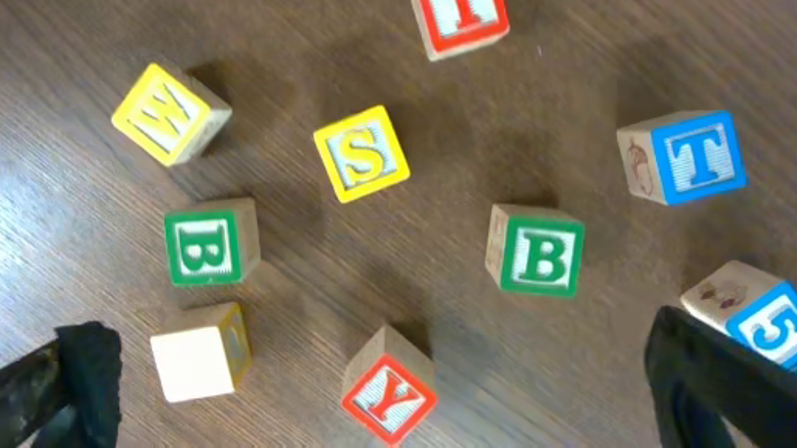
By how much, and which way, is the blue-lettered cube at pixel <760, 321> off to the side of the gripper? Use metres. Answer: 0.155 m right
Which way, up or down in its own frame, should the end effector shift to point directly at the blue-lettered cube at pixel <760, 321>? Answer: Down
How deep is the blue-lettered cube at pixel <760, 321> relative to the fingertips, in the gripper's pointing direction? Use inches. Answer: About 3.1 in
